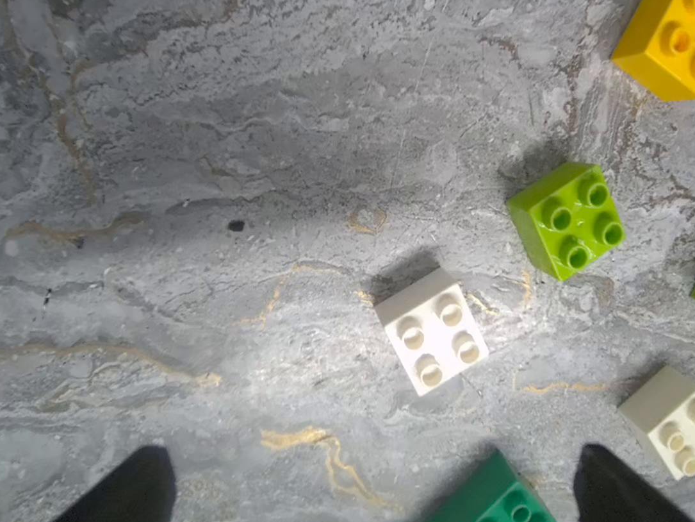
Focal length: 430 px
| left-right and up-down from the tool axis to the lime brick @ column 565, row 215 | right 7.0 cm, up 2.2 cm |
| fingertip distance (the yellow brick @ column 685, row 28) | 17.3 cm |
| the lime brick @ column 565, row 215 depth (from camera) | 16.0 cm |
